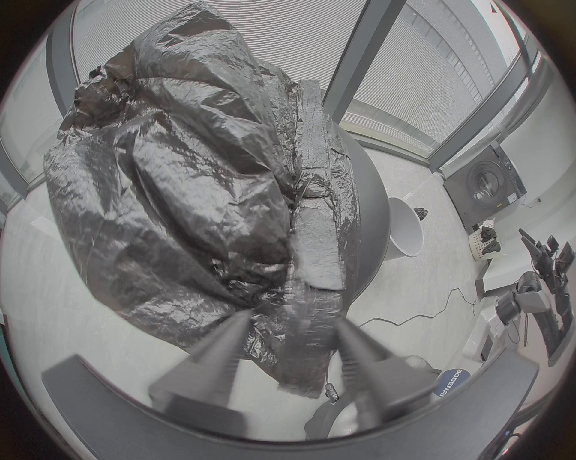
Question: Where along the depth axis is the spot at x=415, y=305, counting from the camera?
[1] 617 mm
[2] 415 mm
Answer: [1]

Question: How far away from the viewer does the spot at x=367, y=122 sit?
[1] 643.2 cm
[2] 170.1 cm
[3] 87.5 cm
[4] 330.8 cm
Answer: [3]

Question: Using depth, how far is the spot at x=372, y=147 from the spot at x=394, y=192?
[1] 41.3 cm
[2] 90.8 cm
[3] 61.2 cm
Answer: [1]

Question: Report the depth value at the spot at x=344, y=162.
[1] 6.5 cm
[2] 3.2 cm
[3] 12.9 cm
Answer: [3]

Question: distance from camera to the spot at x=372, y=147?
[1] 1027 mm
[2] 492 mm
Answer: [1]

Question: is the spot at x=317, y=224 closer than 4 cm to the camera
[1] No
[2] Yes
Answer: [1]

